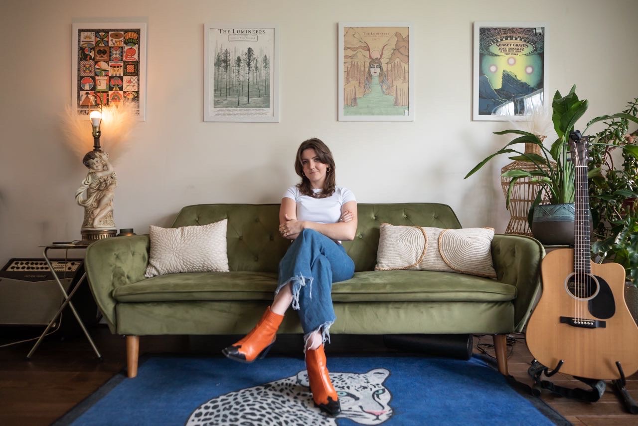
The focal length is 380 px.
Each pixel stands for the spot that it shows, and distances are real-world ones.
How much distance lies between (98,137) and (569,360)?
9.33ft

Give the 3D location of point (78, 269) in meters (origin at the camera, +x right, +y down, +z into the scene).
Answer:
(-1.45, 0.34, 2.27)

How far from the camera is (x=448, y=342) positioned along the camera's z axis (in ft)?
6.28

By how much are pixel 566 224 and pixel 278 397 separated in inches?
65.8

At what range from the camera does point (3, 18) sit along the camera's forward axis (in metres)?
2.72

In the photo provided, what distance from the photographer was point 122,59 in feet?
8.84

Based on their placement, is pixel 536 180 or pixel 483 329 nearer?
pixel 483 329

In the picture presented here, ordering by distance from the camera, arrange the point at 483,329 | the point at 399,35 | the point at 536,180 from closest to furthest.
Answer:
the point at 483,329 < the point at 536,180 < the point at 399,35

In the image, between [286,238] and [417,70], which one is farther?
[417,70]

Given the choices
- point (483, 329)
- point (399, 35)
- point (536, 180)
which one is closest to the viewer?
point (483, 329)

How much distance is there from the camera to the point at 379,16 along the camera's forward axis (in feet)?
8.76

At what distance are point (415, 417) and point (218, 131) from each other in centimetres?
214

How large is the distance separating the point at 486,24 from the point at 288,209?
77.1 inches

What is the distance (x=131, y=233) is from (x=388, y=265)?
1.50 metres

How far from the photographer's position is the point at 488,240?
2.01 m

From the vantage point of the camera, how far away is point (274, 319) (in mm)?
1565

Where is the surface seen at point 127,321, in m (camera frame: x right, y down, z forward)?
(-0.87, 0.50, 1.73)

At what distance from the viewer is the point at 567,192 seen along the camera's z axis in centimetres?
205

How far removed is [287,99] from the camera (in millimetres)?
2684

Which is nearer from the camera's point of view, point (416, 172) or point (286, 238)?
point (286, 238)

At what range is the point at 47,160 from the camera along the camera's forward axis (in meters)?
2.71

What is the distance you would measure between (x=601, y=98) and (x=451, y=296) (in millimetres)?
2104

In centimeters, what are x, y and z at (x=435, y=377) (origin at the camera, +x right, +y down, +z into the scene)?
(53, 75, 172)
